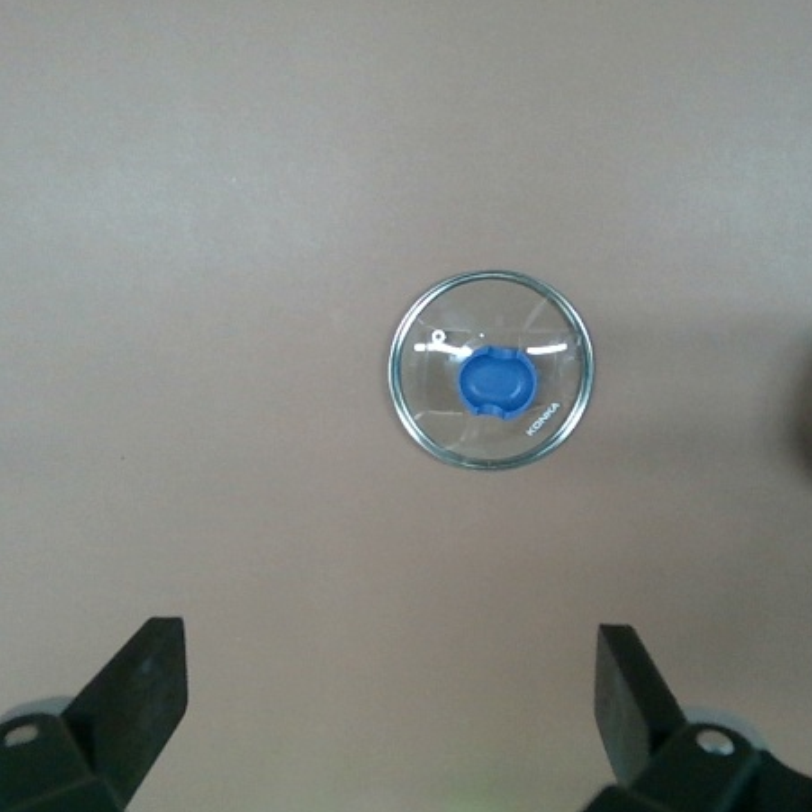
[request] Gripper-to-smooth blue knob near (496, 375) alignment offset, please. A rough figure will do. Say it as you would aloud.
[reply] right: six centimetres, then up: five centimetres
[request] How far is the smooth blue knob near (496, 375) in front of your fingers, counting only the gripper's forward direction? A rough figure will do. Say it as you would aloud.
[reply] thirty-eight centimetres
